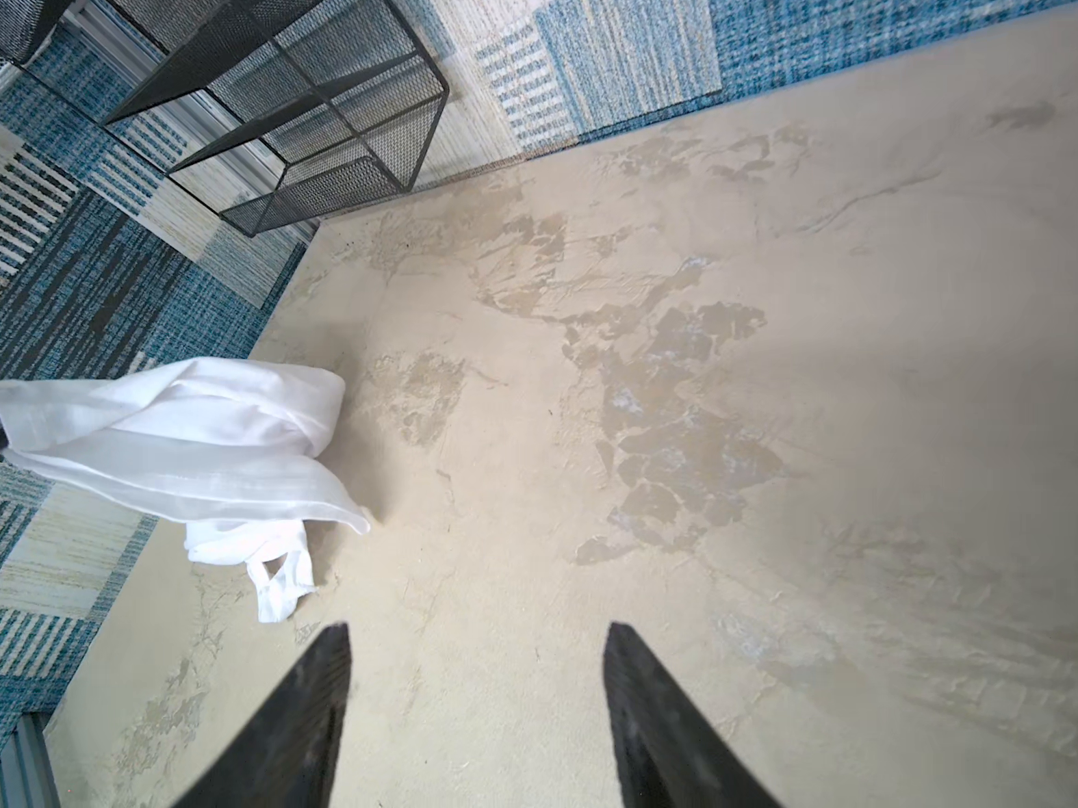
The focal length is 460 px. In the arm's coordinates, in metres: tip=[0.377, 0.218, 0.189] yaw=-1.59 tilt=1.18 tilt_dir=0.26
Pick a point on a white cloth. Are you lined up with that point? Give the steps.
White cloth: pixel (198, 438)
Going straight down, the gripper lands at: (680, 707)
Gap right in the image ≈ -0.289 m
Gap up in the image ≈ 0.169 m
Image right, in the arm's axes = (cos(yaw), sin(yaw)) = (cos(-1.59), sin(-1.59)) = (-0.019, -1.000)
Image up, in the arm's axes = (-sin(yaw), cos(yaw)) = (1.000, -0.019)
Move = gap right × image right + gap up × image up = -0.289 × (-0.019, -1.000) + 0.169 × (1.000, -0.019) = (0.174, 0.286) m
Target = tip + move = (0.377, 0.218) + (0.174, 0.286) = (0.551, 0.504) m
Length of the move = √(0.174² + 0.286²) = 0.335 m
Lined up (within 0.02 m)? 0.335 ≥ 0.02, so no
